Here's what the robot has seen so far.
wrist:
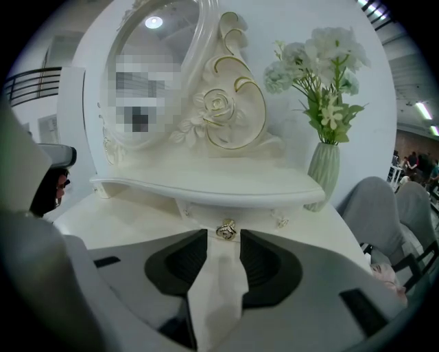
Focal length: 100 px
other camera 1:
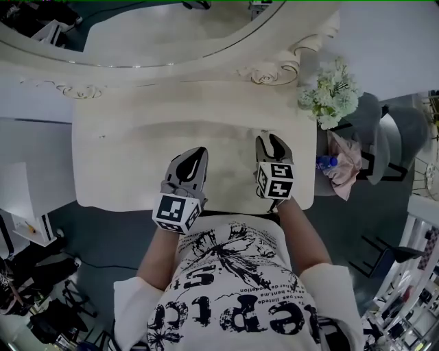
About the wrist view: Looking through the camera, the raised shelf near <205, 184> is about 10.5 centimetres away.
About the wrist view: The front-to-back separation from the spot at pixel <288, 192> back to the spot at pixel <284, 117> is 6.9 centimetres.
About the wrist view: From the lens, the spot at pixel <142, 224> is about 18.5 centimetres away.
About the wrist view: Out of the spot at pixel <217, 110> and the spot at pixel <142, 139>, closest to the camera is the spot at pixel <217, 110>.
